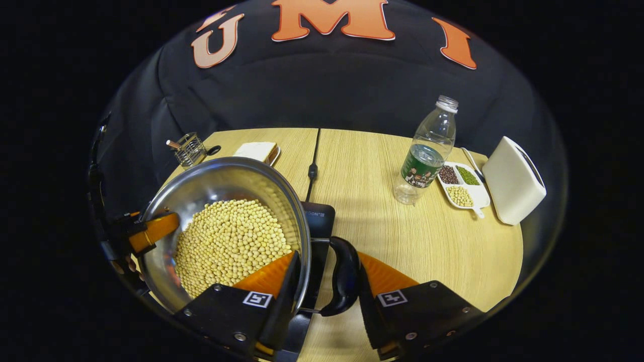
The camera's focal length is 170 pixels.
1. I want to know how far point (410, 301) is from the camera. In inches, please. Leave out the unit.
2.2
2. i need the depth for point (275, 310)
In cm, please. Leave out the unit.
6.3
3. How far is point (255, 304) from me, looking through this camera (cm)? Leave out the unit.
6.1
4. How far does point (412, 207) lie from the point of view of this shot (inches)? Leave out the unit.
11.1
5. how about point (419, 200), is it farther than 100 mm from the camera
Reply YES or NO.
YES.
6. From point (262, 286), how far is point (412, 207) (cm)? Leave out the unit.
29.5
